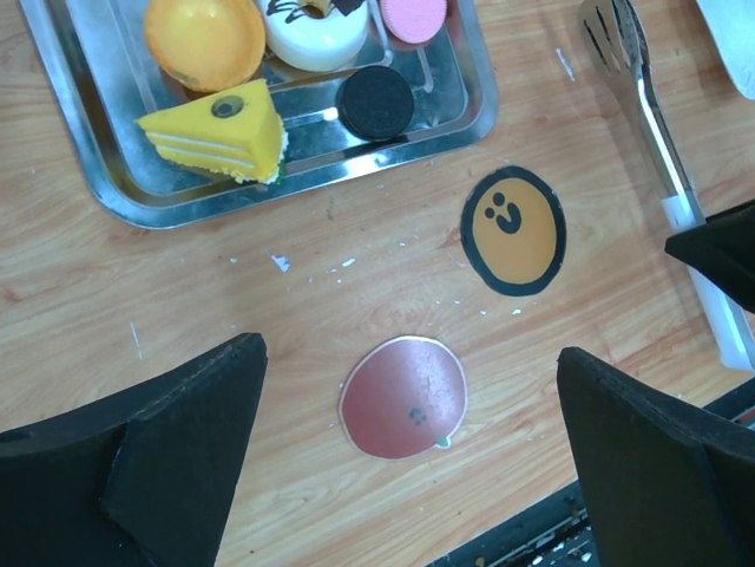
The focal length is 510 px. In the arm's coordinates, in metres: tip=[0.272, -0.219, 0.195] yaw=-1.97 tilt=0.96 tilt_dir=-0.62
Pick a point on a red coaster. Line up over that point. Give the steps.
Red coaster: pixel (405, 396)
Going straight down, the gripper lands at: (328, 332)
Gap right in the picture ≈ 0.052 m
Gap up in the picture ≈ -0.042 m
Picture right, in the arm's axes = (cos(yaw), sin(yaw)) = (cos(-1.97), sin(-1.97)) = (-0.389, -0.921)
Picture up, in the arm's axes = (-sin(yaw), cos(yaw)) = (0.921, -0.389)
Move = gap right × picture right + gap up × picture up = 0.052 × (-0.389, -0.921) + (-0.042) × (0.921, -0.389) = (-0.059, -0.032) m
Target = tip + move = (0.272, -0.219) + (-0.059, -0.032) = (0.213, -0.251) m
Distance to move = √((-0.059)² + (-0.032)²) = 0.067 m
Lined up before the move (within 0.02 m)? 0.067 ≥ 0.02, so no
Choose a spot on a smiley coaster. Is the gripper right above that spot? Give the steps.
Smiley coaster: pixel (513, 229)
Going straight down, the gripper lands at: (328, 332)
Gap right in the picture ≈ 0.129 m
Gap up in the picture ≈ 0.074 m
Picture right, in the arm's axes = (cos(yaw), sin(yaw)) = (cos(-1.97), sin(-1.97)) = (-0.389, -0.921)
Picture up, in the arm's axes = (-sin(yaw), cos(yaw)) = (0.921, -0.389)
Move = gap right × picture right + gap up × picture up = 0.129 × (-0.389, -0.921) + 0.074 × (0.921, -0.389) = (0.018, -0.148) m
Target = tip + move = (0.272, -0.219) + (0.018, -0.148) = (0.290, -0.367) m
Distance to move = √(0.018² + (-0.148)²) = 0.149 m
Lined up (within 0.02 m)? 0.149 ≥ 0.02, so no
